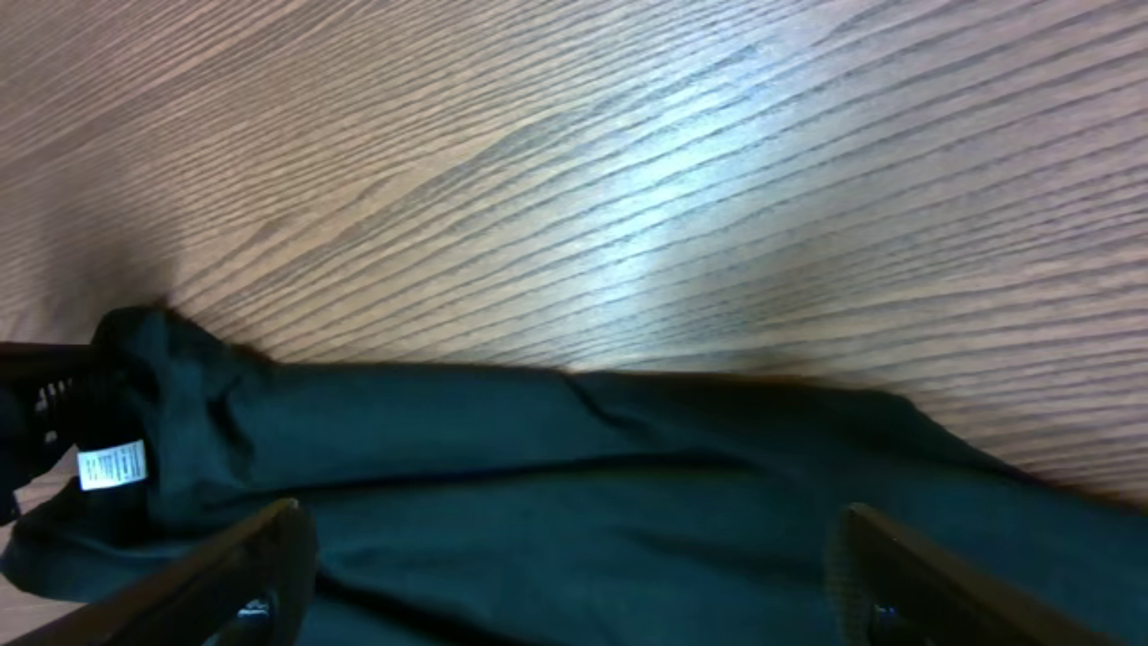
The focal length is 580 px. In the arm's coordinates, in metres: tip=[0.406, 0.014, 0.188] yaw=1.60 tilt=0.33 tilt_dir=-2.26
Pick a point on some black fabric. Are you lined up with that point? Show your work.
Black fabric: at (551, 508)
Where the gripper would land: (671, 310)
Offset right in the picture ≈ -0.058 m
Offset up in the picture ≈ -0.111 m
Picture right, in the arm's axes = (cos(yaw), sin(yaw)) = (cos(1.60), sin(1.60)) = (-0.029, 1.000)
Picture up, in the arm's axes = (-sin(yaw), cos(yaw)) = (-1.000, -0.029)
Move = offset right × picture right + offset up × picture up = -0.058 × (-0.029, 1.000) + (-0.111) × (-1.000, -0.029) = (0.113, -0.055) m
New position = tip + move = (0.406, 0.014) + (0.113, -0.055) = (0.519, -0.041) m
Distance to move = √(0.113² + (-0.055)²) = 0.126 m
Lined up (within 0.02 m)? 0.126 ≥ 0.02, so no
